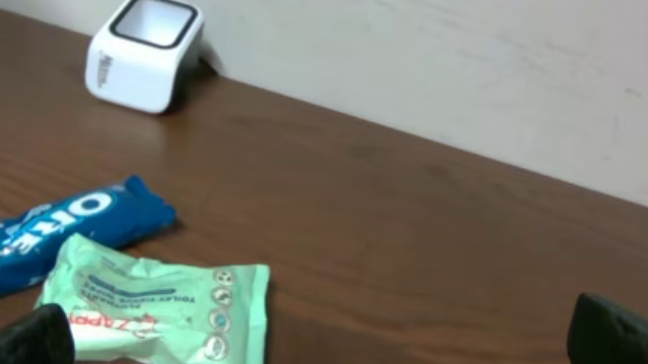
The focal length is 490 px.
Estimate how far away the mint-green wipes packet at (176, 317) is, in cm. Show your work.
Actual size ≈ 12.0 cm
Endpoints: (41, 294), (264, 332)
Size in the image = √((264 - 41)² + (332 - 294)²) = 226 px
Depth = focal length · actual size / size in the image = 490 · 12.0 / 226 = 26.0 cm
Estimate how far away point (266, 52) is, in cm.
60.3
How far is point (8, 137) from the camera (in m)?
0.407
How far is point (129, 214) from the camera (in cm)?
32.4
